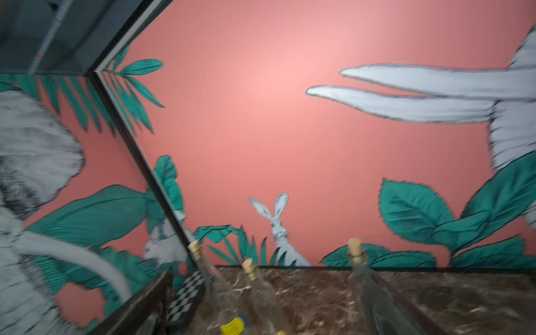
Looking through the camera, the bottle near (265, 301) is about 40 cm away.
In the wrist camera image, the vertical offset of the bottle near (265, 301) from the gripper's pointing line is 32 cm down.
